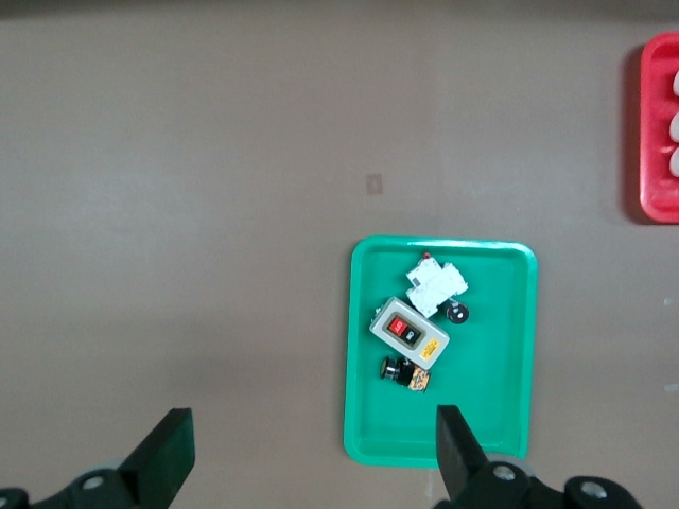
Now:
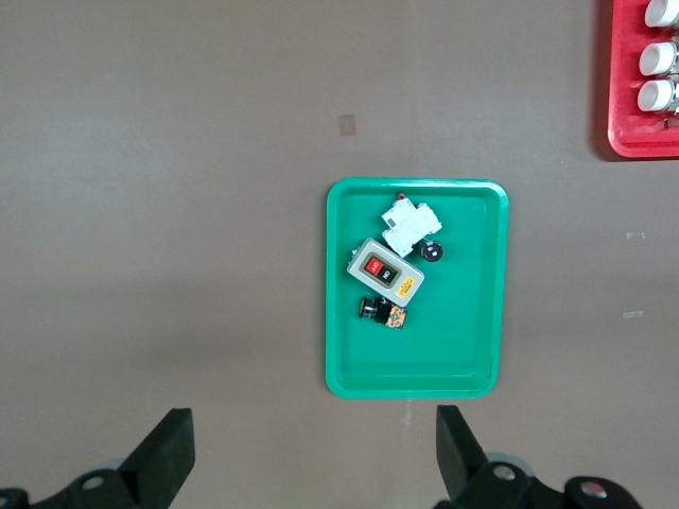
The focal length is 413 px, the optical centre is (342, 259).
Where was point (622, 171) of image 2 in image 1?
[656, 235]
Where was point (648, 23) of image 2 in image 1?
[676, 92]
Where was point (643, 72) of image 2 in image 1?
[673, 138]
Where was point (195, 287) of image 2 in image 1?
[216, 340]
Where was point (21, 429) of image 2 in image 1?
[32, 479]
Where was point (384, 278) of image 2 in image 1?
[408, 339]
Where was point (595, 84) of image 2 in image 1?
[625, 148]
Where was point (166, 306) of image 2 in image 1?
[186, 358]
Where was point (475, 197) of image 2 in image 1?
[503, 258]
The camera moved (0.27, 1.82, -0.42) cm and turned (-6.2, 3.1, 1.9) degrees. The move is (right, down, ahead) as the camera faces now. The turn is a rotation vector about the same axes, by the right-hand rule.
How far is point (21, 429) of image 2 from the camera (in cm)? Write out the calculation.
Match in image 1: (32, 479)
Lens distortion: small
Without the rotation = (32, 479) rotated by (6.2, -3.1, -1.9) degrees = (20, 442)
Disparity in y = 442 - 429 = 13 px
Pixels from centre = 442 - 259 = 183 px
Depth = (focal length * move down - pixels from centre * move ahead) / disparity = (413 * 1.82 - 183 * (-0.42)) / 13 = (751.66 - (-76.86)) / 13 = 828.52 / 13 = 63.7 cm
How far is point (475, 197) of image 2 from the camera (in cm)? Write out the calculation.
Match in image 1: (503, 258)
Lens distortion: small
Without the rotation = (503, 258) rotated by (6.2, -3.1, -1.9) degrees = (478, 209)
Disparity in y = 209 - 197 = 12 px
Pixels from centre = 209 - 259 = -50 px
Depth = (focal length * move down - pixels from centre * move ahead) / disparity = (413 * 1.82 - (-50) * (-0.42)) / 12 = (751.66 - 21) / 12 = 730.66 / 12 = 60.9 cm
